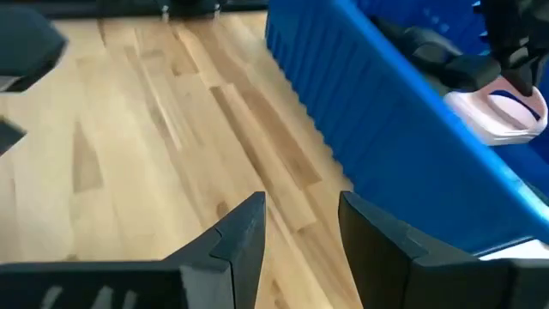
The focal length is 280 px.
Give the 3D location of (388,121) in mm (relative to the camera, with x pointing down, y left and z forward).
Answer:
(-37, -120, 306)

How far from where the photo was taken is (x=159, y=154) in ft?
1.254

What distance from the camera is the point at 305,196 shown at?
0.394 m

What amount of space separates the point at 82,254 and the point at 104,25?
43.1 cm

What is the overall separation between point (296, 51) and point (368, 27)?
0.192 metres

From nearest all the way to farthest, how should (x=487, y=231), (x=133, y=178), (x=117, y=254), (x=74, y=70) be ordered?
(x=487, y=231)
(x=117, y=254)
(x=133, y=178)
(x=74, y=70)

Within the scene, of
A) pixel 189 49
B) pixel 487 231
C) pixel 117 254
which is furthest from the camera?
pixel 189 49

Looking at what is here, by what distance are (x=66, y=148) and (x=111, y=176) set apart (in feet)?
0.244

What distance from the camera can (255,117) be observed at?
46.3 cm

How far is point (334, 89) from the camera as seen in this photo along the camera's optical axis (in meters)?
0.392

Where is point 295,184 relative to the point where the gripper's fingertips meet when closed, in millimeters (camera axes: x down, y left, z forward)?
(23, -14, 294)

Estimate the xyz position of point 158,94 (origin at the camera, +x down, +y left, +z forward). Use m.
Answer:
(-0.098, 0.194, 0.446)

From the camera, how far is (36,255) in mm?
282

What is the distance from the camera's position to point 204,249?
2.47 inches

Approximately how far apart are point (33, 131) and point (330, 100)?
40.3 centimetres

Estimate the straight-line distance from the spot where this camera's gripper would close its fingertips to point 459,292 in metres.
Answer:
0.067

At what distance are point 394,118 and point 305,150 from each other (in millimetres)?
171

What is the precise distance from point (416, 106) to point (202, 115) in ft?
1.021

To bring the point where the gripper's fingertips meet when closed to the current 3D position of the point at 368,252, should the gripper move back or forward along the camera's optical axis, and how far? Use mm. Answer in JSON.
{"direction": "back", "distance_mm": 30}

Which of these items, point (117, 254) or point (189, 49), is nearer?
point (117, 254)

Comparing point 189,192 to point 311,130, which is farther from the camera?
point 311,130

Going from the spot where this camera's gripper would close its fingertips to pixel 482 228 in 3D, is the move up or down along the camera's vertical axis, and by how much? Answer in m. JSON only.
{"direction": "down", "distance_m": 0.043}

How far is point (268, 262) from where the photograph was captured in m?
0.330

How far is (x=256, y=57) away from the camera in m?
0.559

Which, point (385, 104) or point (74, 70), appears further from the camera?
point (74, 70)

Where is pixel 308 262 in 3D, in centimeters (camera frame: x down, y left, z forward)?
(13.1, -3.6, 34.0)

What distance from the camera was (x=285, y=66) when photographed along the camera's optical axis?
0.525 metres
